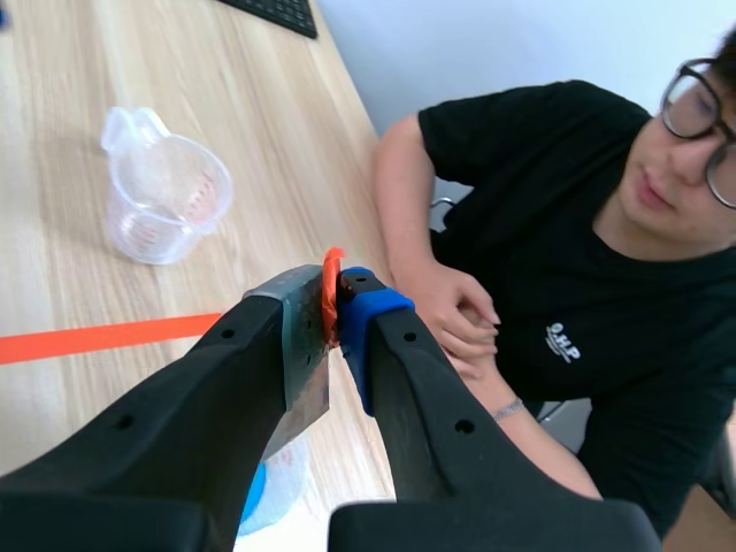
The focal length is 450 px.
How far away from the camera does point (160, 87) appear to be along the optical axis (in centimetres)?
51.0

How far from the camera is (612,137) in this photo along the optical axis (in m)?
0.555

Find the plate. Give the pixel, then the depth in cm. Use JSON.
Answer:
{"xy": [281, 484], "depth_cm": 32.0}

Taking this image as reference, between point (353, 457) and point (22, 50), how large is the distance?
506mm

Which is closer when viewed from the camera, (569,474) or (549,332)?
(569,474)

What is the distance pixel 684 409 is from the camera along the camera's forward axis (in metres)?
0.511

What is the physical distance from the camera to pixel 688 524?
988 mm

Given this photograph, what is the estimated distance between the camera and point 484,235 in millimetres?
648

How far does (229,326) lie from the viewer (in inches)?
3.61

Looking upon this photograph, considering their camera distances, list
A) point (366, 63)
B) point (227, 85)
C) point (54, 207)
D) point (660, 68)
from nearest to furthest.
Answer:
point (54, 207) → point (227, 85) → point (660, 68) → point (366, 63)

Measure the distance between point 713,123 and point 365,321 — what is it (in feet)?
1.412

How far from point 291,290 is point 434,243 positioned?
644 millimetres

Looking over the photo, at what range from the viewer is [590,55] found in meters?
0.801

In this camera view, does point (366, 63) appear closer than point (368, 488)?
No

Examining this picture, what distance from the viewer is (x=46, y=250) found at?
356 mm

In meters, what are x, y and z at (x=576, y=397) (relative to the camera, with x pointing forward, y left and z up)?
(0.617, -0.279, -0.171)

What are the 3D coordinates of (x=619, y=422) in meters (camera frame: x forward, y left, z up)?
(0.547, -0.300, -0.184)

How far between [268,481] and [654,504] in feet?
1.458
